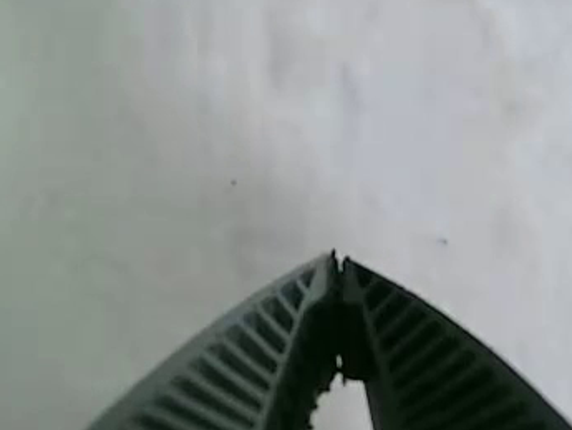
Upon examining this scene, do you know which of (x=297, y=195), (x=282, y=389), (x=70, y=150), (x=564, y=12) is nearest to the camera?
(x=282, y=389)

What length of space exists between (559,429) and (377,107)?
0.089 metres

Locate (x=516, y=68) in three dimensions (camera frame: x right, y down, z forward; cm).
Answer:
(4.7, -3.0, 14.8)

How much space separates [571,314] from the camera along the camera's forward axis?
5.84 inches

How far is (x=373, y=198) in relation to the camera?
0.162 meters

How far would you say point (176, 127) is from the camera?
0.591 feet

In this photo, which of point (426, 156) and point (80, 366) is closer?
point (426, 156)

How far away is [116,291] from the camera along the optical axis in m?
0.190

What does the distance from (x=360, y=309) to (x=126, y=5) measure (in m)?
0.107

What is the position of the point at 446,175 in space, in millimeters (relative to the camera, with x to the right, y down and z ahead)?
(34, -8, 156)

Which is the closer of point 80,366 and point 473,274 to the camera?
point 473,274

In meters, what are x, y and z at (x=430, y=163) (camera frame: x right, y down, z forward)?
(0.031, -0.011, 0.157)

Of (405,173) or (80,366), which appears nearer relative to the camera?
(405,173)

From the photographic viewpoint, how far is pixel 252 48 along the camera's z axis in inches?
6.72

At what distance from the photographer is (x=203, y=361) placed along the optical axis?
0.337 ft

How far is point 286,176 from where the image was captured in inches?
6.70

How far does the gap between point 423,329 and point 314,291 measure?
20 millimetres

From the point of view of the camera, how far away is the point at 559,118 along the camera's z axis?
14.5cm

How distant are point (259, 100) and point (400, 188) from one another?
0.039 metres

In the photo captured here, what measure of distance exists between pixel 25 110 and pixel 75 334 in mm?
57

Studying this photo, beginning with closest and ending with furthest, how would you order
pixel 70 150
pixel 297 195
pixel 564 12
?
pixel 564 12, pixel 297 195, pixel 70 150

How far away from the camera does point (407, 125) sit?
15.8 centimetres
